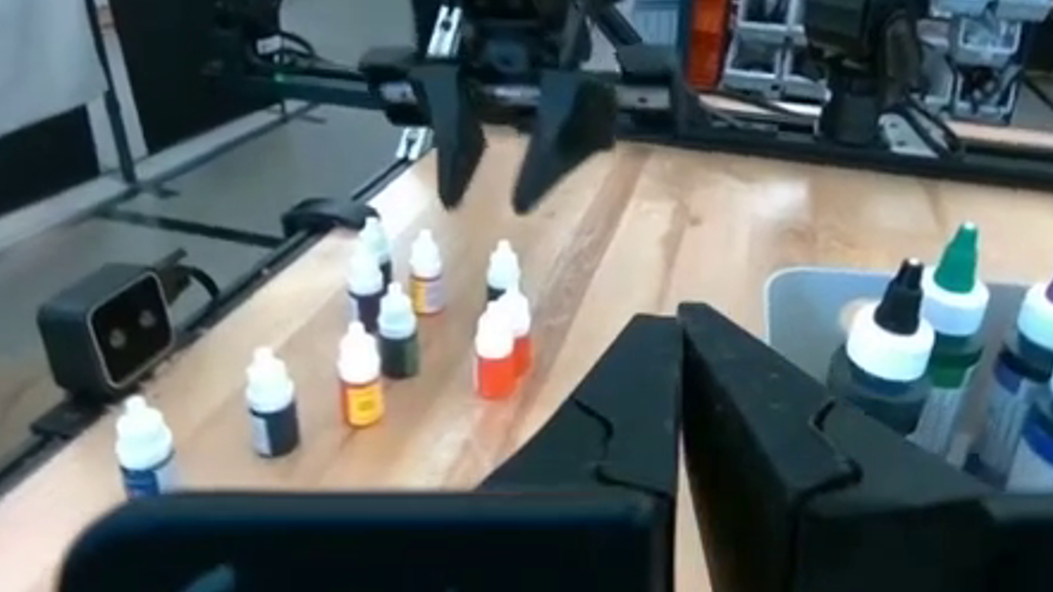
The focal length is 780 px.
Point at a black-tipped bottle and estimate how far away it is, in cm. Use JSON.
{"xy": [875, 375], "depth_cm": 26.6}
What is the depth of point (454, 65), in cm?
41.9
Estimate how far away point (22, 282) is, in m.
1.928
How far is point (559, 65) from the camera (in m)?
0.406
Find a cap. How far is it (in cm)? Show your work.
Pixel: (896, 316)
Edge pixels: (895, 331), (903, 263)
Apparent size = √((903 - 895)² + (331 - 263)²) = 68 px
Real size ≈ 2.4 cm
Distance from the camera = focal length · real size / apparent size = 780 · 2.4 / 68 = 27.5 cm
